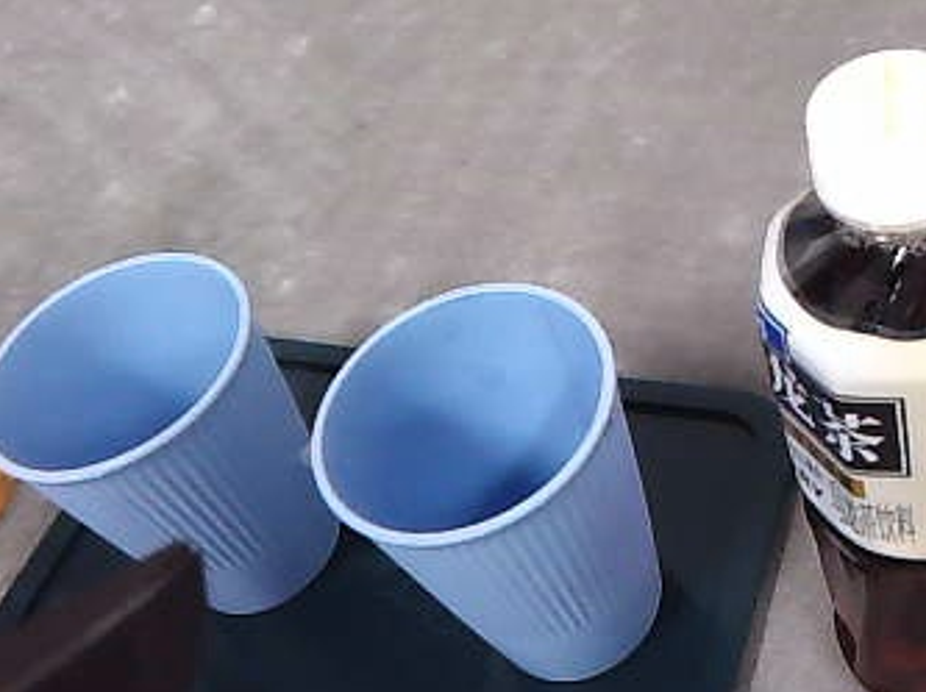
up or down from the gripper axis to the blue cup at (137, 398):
Down.
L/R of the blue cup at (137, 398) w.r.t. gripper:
Left.
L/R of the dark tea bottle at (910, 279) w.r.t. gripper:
Right.
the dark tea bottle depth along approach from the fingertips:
11.1 cm.
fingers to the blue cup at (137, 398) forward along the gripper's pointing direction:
26.7 cm.
